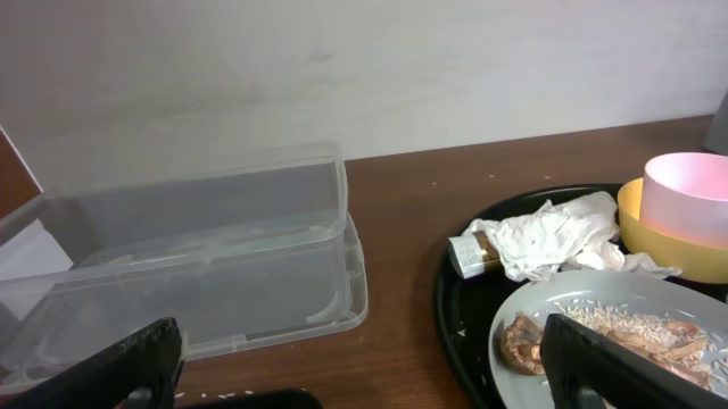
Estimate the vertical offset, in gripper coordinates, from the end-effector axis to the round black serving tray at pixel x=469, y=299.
down: 5.7 inches
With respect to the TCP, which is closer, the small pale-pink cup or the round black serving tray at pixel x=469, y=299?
round black serving tray
